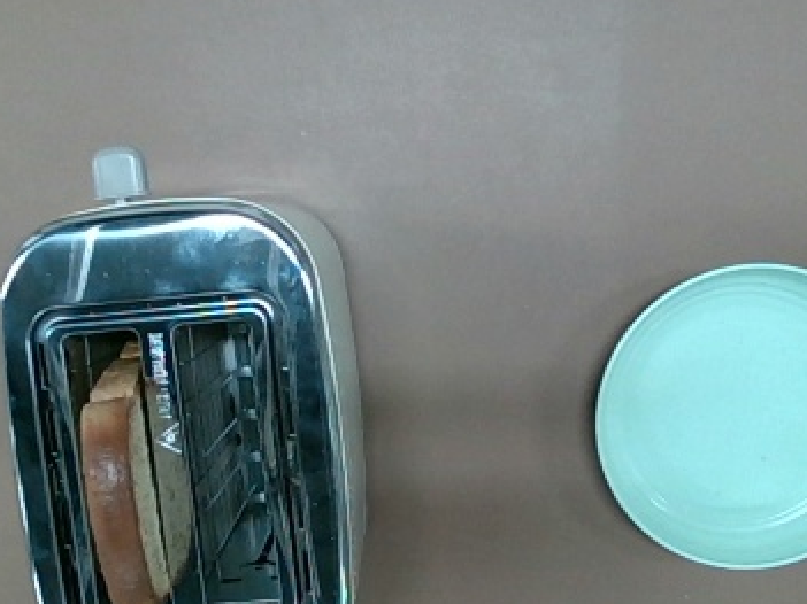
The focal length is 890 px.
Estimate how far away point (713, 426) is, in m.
0.58
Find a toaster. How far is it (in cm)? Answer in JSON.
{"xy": [325, 446], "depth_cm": 41.3}
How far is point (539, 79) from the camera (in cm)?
56.4
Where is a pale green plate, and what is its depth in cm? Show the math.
Location: (752, 416)
Edge pixels: (755, 265), (755, 568)
Size in pixels = 568 - 265 = 303 px
Physical size ≈ 19.8 cm
Depth = focal length * physical size / size in pixels = 890 * 19.8 / 303 = 58.2 cm
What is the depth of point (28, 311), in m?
0.41
